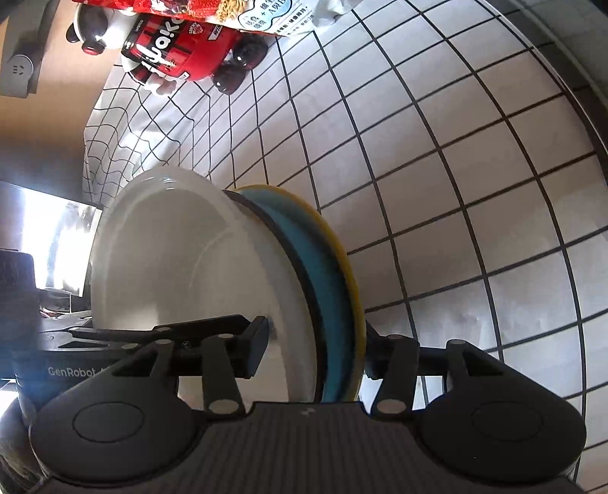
Of pixel x=526, y=343 and pixel x=190, y=366, the more distant from the viewpoint is pixel x=526, y=343.
Of pixel x=426, y=484 and pixel x=209, y=122, the one farther from the camera is pixel x=209, y=122.
From the viewpoint of this photo, pixel x=516, y=186 is 11.8 cm away.
Checking pixel x=111, y=108 against pixel x=125, y=384, the one with less depth is pixel x=125, y=384.
The Euclidean distance from pixel x=526, y=343 to pixel x=516, y=186 measures 8.3 cm.
